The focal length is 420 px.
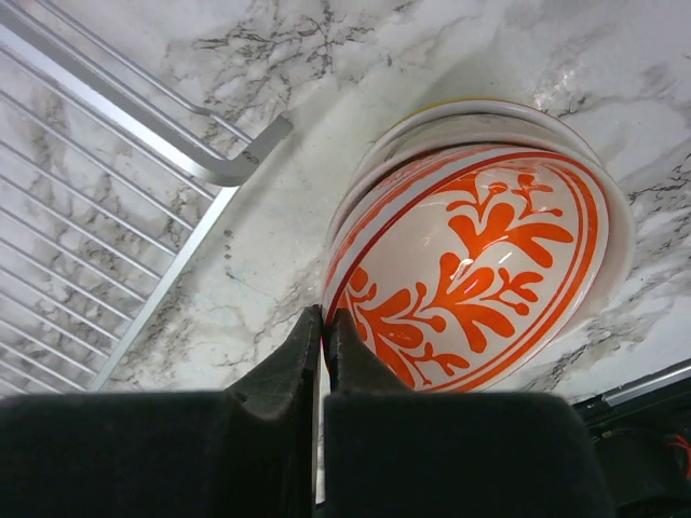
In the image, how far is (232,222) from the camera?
0.942 feet

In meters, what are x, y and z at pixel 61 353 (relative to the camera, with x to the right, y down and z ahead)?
(-0.260, 0.082, 0.378)

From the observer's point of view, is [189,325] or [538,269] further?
[189,325]

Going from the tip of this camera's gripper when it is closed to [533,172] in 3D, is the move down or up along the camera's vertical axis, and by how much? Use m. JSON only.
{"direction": "up", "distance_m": 0.052}

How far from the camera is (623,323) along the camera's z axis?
288 millimetres

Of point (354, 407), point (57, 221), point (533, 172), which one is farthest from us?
point (57, 221)

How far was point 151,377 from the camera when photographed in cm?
37.8

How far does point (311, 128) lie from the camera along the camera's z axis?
0.25m

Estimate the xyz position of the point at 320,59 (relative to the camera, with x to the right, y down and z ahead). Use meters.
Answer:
(-0.016, -0.110, 0.228)

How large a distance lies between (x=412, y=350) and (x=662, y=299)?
0.20m

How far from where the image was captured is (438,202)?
0.537 feet

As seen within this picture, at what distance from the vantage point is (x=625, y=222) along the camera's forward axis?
157mm

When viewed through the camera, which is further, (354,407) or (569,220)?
(569,220)

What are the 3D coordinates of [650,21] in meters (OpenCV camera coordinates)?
(0.145, -0.116, 0.201)

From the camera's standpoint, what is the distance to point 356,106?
23.8 centimetres

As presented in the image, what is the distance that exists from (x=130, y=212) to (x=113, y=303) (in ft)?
0.30

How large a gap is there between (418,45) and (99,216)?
0.790 ft

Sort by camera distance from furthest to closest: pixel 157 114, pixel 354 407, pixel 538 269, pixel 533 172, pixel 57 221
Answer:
pixel 57 221 → pixel 157 114 → pixel 538 269 → pixel 533 172 → pixel 354 407

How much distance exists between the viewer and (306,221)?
0.917 ft

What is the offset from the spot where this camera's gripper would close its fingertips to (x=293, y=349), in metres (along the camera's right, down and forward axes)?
(-0.008, 0.002, -0.046)

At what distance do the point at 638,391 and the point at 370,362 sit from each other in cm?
31.9

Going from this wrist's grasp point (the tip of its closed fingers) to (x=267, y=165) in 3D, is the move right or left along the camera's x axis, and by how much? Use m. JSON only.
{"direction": "left", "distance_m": 0.045}

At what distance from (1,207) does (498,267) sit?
0.34 m

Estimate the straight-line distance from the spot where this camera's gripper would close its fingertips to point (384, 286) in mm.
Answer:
31

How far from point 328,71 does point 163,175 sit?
0.13 meters

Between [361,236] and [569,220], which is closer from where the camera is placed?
[361,236]

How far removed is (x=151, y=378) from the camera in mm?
379
